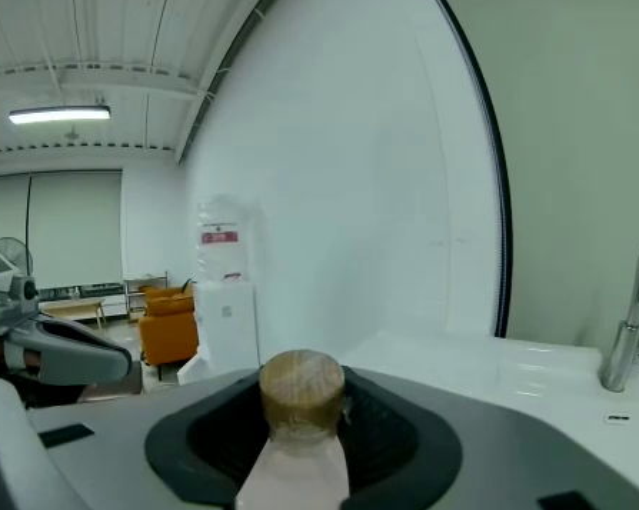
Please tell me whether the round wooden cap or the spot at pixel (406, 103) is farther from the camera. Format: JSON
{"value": "spot at pixel (406, 103)"}
